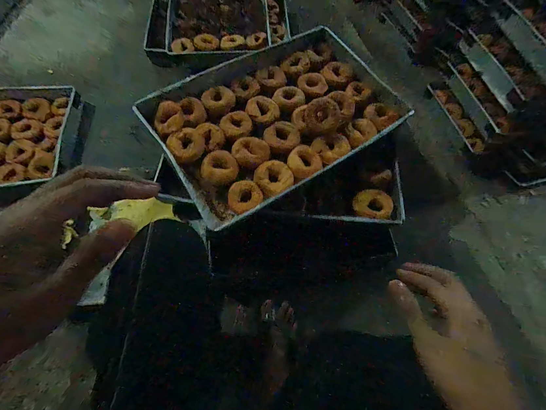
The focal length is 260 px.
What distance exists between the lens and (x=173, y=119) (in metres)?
0.66

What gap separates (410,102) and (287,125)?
766 mm

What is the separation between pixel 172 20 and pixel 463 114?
120.8 cm

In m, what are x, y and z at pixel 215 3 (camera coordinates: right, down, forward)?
(-0.243, -0.853, 1.117)

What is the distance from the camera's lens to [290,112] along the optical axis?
714 mm

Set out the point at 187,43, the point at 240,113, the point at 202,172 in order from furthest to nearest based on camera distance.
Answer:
the point at 187,43
the point at 240,113
the point at 202,172

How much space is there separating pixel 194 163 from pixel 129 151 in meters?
0.36

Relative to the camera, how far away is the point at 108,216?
80.6 centimetres

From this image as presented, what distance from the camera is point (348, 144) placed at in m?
0.68

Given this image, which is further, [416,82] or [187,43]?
[416,82]

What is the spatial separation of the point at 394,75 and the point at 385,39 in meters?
0.15

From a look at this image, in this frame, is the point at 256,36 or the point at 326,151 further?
the point at 256,36

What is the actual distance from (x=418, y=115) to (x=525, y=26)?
413 millimetres

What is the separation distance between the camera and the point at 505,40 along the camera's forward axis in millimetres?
851

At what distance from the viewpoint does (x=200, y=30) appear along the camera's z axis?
1.12 m

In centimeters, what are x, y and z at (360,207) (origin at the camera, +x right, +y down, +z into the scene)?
(21.2, 0.7, 64.0)

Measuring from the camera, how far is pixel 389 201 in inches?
25.42

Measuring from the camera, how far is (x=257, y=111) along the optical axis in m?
0.70

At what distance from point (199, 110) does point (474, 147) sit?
100.1cm

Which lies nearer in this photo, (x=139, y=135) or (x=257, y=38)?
(x=139, y=135)

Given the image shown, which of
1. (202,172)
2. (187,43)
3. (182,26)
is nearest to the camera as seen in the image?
(202,172)

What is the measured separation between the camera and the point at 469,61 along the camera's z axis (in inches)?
37.83

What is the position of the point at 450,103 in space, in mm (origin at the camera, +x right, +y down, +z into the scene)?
(711, -406, 1057)
